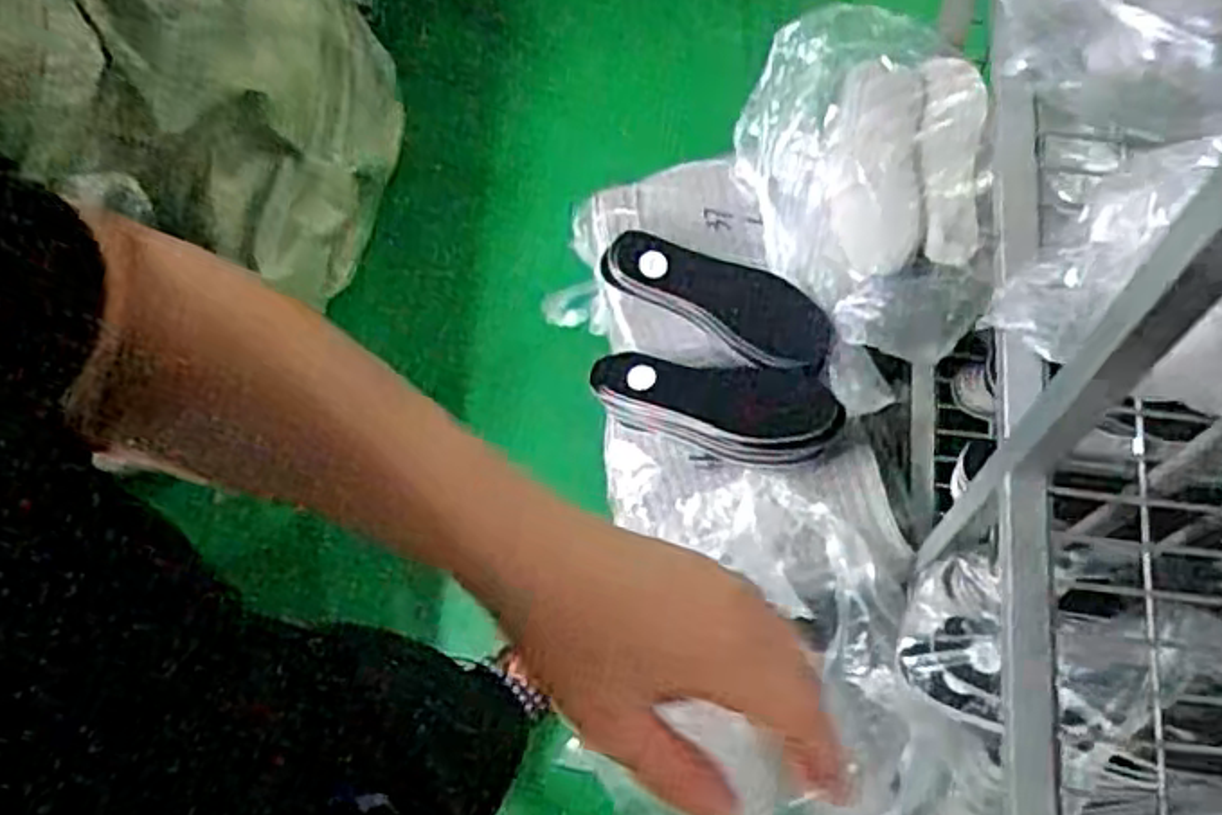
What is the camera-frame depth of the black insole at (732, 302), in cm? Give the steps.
Edge pixels: (615, 237), (830, 358)
Real span parallel to the image plane ≈ 25.6 cm
Span in pixels = √((830 − 615)² + (358 − 237)²) = 247 px
Focal length ≈ 1020 px
Depth = focal length × real span / span in pixels = 1020 × 25.6 / 247 = 105.7 cm
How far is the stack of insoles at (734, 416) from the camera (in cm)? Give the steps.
Edge pixels: (591, 391), (847, 419)
Real span parallel to the image plane ≈ 26.2 cm
Span in pixels = √((847 − 591)² + (419 − 391)²) = 258 px
Depth = focal length × real span / span in pixels = 1020 × 26.2 / 258 = 103.6 cm
